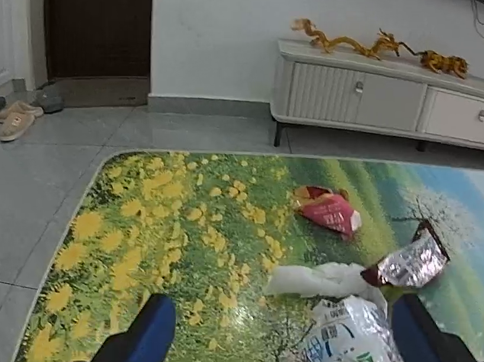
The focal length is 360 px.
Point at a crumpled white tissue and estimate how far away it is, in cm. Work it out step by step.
Pixel: (313, 279)
Opposite edges: (270, 274), (376, 286)
Apparent size = sqrt((376 - 270)**2 + (286 - 274)**2) = 107 px
Physical size ~ 8.2 cm
Distance = focal length * physical size / apparent size = 360 * 8.2 / 107 = 27.6 cm
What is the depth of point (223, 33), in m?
1.516
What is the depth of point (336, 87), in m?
1.395
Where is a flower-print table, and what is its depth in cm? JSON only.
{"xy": [148, 253], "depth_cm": 29.4}
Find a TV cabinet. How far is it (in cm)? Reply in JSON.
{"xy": [420, 99], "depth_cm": 144.8}
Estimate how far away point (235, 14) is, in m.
1.466
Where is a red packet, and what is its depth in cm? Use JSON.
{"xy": [328, 211], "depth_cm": 34.1}
